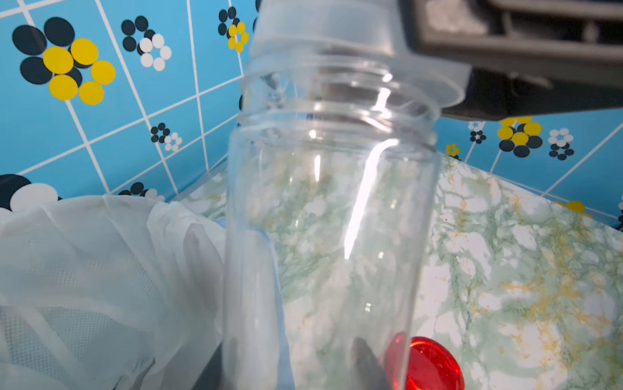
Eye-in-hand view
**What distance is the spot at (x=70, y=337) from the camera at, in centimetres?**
Close to 28.3 cm.

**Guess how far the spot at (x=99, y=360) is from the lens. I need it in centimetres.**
Close to 32.5 cm.

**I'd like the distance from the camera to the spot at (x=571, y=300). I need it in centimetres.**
Approximately 49.7 cm.

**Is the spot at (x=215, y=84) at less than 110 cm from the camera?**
yes

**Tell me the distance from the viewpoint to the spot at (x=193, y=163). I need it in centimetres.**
I'd estimate 63.5 cm.

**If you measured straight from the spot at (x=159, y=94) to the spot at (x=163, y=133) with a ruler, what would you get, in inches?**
Estimated: 2.8 in.

